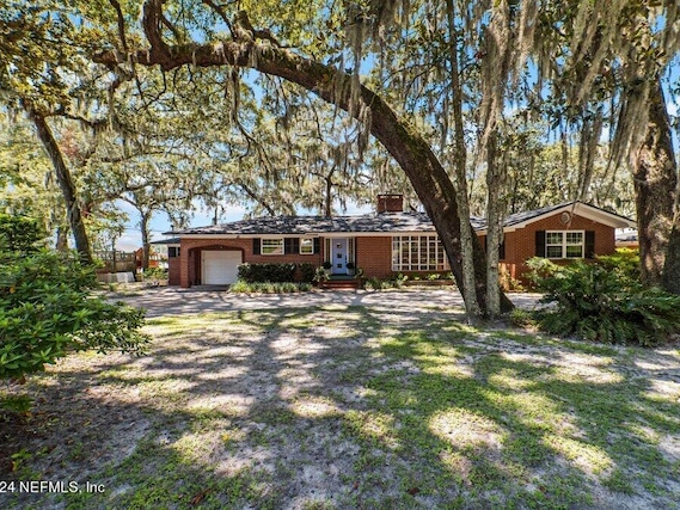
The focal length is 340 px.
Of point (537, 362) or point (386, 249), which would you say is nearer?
point (537, 362)

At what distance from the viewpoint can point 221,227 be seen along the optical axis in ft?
56.8

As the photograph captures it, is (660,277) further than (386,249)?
No

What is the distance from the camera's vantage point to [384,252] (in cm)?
1647

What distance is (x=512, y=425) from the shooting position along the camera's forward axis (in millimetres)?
2836

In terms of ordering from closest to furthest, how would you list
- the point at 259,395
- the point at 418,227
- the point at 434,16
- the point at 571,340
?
1. the point at 259,395
2. the point at 571,340
3. the point at 434,16
4. the point at 418,227

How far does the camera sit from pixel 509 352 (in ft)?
16.1

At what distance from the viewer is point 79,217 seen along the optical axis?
535 inches

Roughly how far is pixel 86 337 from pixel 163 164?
61.8ft

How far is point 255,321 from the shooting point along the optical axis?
768 cm

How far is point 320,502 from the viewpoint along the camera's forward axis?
208 cm

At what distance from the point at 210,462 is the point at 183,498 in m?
0.34

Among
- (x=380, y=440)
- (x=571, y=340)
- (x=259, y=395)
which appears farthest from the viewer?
(x=571, y=340)

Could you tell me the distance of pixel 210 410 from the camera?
3.24 m

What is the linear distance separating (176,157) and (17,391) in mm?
16950

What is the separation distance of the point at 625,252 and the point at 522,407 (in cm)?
1381

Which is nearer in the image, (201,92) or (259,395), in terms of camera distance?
(259,395)

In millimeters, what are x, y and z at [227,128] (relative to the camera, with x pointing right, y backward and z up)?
(-4583, -13955, 5188)

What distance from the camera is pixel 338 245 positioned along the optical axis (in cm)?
1742

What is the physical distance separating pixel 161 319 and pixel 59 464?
624cm

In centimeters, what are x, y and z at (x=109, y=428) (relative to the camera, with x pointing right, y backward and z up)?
(-196, -294, -148)

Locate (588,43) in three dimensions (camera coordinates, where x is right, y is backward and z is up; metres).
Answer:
(3.29, -4.35, 2.79)

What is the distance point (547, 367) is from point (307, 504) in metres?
3.64
